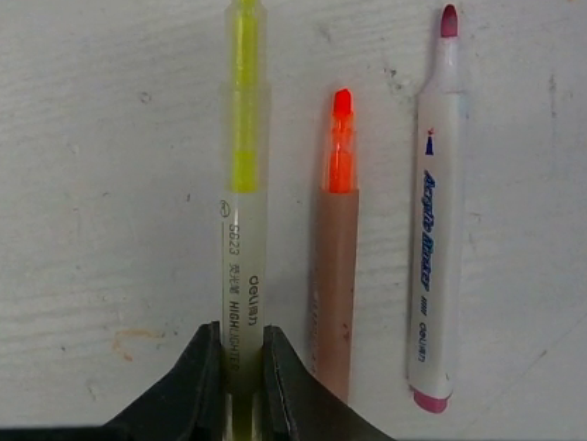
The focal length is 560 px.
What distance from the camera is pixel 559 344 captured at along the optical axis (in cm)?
17.3

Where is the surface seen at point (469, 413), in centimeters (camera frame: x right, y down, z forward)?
(5.6, 6.1, 17.8)

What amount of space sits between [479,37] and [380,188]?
4.5cm

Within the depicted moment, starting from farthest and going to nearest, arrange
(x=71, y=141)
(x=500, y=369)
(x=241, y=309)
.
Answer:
(x=500, y=369), (x=71, y=141), (x=241, y=309)

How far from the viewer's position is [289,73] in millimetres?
147

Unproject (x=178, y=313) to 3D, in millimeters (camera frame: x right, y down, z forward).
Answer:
(-34, 28, 162)

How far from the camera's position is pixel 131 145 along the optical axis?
148 millimetres

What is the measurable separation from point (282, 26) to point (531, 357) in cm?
12.3

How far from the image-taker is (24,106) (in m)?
0.144

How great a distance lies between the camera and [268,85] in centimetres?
14.6

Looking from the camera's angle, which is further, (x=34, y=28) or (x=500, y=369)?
(x=500, y=369)

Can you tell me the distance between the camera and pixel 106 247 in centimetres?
15.5

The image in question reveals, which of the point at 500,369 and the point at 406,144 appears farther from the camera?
the point at 500,369

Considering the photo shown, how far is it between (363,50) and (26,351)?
131mm

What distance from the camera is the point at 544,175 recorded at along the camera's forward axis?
15.9 centimetres

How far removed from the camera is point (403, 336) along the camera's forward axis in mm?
168

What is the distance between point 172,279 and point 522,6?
11.8cm

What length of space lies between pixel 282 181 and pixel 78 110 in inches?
2.28

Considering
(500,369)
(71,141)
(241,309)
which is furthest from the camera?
(500,369)

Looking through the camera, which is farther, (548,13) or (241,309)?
(548,13)

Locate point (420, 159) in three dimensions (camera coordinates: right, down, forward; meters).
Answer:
(0.033, -0.016, 0.150)

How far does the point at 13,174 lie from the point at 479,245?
0.436 ft

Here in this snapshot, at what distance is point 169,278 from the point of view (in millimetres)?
159
